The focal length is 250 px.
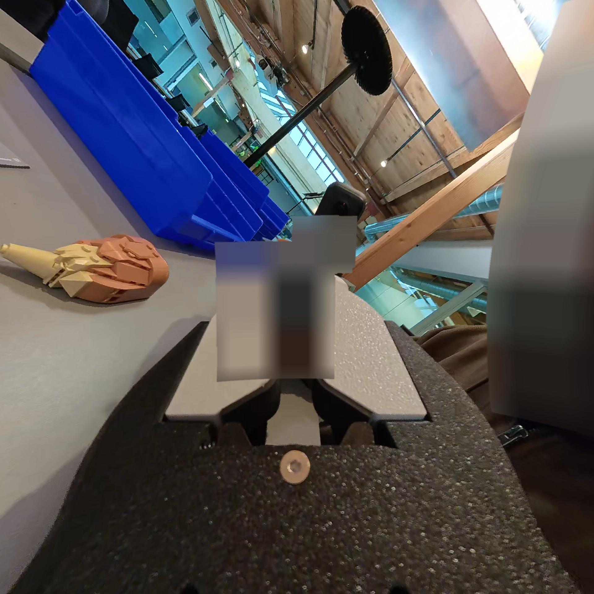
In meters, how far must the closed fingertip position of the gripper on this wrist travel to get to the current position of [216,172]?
0.45

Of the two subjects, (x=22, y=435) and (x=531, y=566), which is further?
(x=22, y=435)

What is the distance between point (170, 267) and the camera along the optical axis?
284mm

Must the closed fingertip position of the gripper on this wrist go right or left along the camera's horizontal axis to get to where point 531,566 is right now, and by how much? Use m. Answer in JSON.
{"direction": "right", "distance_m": 0.039}

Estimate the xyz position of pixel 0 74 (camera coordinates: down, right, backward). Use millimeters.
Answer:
(-228, -303, -255)

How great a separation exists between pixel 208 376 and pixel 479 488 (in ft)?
0.23

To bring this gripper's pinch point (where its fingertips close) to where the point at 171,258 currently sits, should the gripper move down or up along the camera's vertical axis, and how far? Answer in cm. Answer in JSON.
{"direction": "up", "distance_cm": 3.7}

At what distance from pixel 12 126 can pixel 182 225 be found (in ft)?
0.50

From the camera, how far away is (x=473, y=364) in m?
0.32

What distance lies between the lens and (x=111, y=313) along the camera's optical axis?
172 millimetres

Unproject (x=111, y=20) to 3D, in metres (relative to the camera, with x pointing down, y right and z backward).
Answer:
(-2.323, -1.561, -2.097)

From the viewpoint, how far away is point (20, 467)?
0.302 feet

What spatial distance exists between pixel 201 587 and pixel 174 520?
1.0 cm

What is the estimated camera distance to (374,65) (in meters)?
1.37

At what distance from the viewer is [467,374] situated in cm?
31.2

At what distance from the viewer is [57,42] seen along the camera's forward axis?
296 millimetres

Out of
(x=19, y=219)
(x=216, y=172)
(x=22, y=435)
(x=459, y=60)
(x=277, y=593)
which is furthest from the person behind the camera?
(x=459, y=60)

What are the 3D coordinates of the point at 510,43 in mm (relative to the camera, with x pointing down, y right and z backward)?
(-1699, 1428, -1668)

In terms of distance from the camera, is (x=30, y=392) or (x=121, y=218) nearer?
(x=30, y=392)

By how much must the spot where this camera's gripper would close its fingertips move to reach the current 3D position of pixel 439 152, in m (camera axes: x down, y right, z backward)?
(-1.824, 1.814, -3.028)

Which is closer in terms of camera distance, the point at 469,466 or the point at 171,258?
the point at 469,466

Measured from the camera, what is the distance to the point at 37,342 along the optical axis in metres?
0.12

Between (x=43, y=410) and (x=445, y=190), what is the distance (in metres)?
2.17

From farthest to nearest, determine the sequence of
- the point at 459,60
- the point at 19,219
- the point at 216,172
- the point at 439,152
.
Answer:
the point at 439,152 → the point at 459,60 → the point at 216,172 → the point at 19,219

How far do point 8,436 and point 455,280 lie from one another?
4996 millimetres

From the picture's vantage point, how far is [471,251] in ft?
11.71

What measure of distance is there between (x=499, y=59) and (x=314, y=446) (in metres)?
2.77
